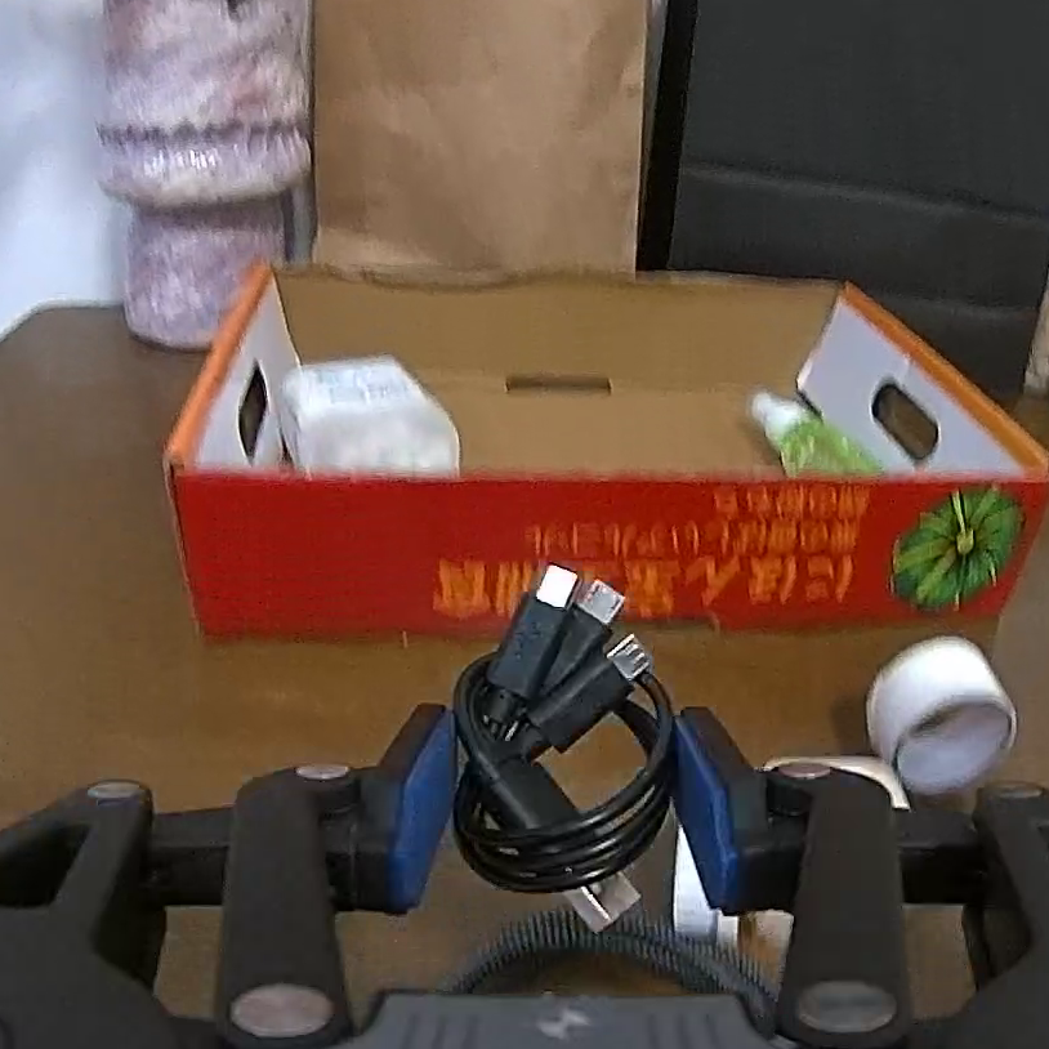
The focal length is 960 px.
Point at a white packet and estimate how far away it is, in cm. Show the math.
Pixel: (367, 420)
Edges: (280, 417), (449, 417)
Size in the image = 449 - 280 = 169 px
True size ≈ 7.3 cm
Distance = focal length · true size / size in the image = 960 · 7.3 / 169 = 41.5 cm
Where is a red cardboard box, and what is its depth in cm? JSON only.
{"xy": [612, 536], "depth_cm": 32.6}
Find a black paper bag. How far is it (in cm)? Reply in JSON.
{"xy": [876, 72], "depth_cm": 50.3}
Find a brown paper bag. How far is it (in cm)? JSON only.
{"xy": [483, 98], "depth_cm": 54.5}
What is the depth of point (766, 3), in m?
0.48
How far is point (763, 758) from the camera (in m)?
0.30
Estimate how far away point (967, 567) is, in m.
0.36
